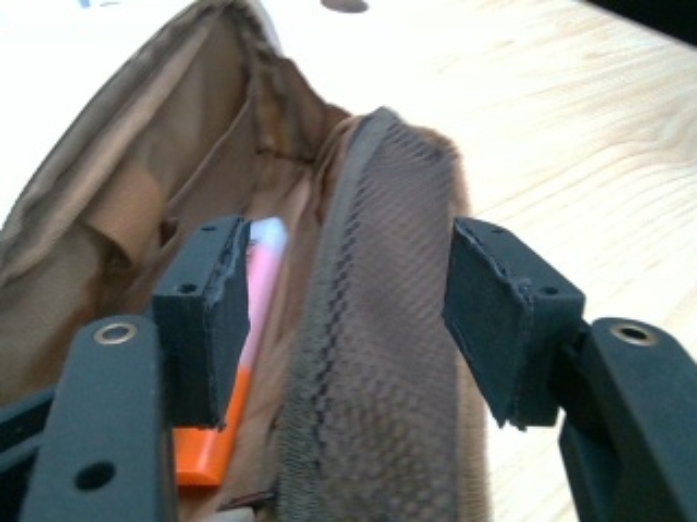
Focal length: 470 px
(1) How much is the distance from point column 689, row 272 to the pink-and-orange marker @ column 262, row 292?
1: 0.140 m
2: 0.224 m
Solution: 2
(2) How much is the distance from point column 360, row 103 to point column 268, row 481?
1: 0.071 m
2: 0.141 m
3: 0.280 m
4: 0.036 m
Solution: 3
(3) How much is the distance from point column 456, row 414 to point column 194, row 264?
1: 0.171 m
2: 0.052 m
3: 0.094 m
4: 0.309 m
Solution: 3
(4) How much is the distance from point column 495, row 466 to point column 199, row 466?
1: 0.031 m
2: 0.058 m
3: 0.107 m
4: 0.017 m
Solution: 3
(5) Please tell me the depth of the pink-and-orange marker @ column 262, row 292 as seen from the camera.
1: 0.207 m
2: 0.294 m
Solution: 1
(6) How much distance separates the camera from point column 194, row 264?
1: 0.027 m
2: 0.086 m
3: 0.048 m
Solution: 2
